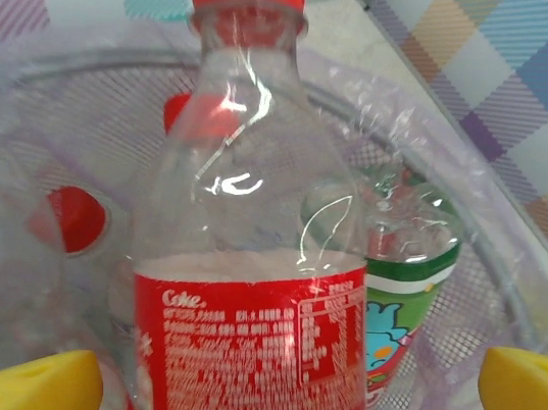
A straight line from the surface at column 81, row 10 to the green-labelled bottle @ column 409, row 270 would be 20 in long.
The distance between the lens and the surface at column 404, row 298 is 5 in.
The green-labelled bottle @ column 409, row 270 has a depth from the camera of 5 in.
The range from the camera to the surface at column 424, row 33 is 27 in.
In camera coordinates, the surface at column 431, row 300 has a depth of 6 in.
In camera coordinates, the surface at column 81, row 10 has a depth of 19 in.
